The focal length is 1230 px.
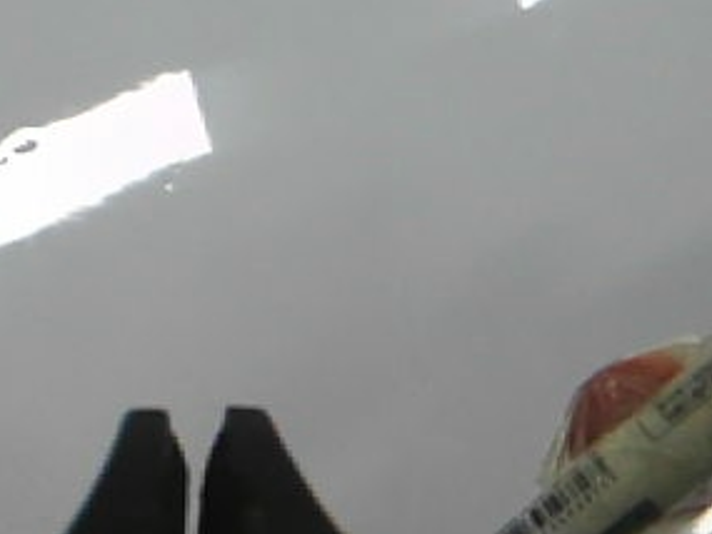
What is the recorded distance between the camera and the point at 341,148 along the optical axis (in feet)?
1.242

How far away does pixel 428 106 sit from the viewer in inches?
15.74

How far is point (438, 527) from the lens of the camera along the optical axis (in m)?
0.328

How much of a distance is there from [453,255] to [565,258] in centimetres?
3.7

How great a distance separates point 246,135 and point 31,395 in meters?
0.107

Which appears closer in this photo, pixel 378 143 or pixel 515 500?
pixel 515 500

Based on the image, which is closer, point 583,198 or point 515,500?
point 515,500

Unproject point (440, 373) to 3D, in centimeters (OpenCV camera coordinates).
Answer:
(2.3, 2.9, 35.2)

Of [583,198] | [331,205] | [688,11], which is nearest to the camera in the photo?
[331,205]

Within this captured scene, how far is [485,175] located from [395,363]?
0.077 m

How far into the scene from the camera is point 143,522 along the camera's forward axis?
0.091 meters

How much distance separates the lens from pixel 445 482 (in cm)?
33.5

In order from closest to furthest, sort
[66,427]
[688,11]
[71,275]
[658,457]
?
[658,457] → [66,427] → [71,275] → [688,11]

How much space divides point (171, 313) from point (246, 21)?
0.111m

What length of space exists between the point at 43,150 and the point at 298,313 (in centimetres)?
8.5

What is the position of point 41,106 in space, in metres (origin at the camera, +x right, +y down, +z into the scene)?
(-0.091, -0.046, 0.347)

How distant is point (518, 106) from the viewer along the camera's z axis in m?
0.413

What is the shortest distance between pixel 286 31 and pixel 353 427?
135 mm

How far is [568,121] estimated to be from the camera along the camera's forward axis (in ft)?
1.371

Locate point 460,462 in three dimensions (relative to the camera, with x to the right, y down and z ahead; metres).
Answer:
(0.027, 0.051, 0.340)

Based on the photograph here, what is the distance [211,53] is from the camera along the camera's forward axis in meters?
0.380

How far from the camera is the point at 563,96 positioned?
42.3 centimetres

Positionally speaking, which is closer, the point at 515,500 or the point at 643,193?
the point at 515,500
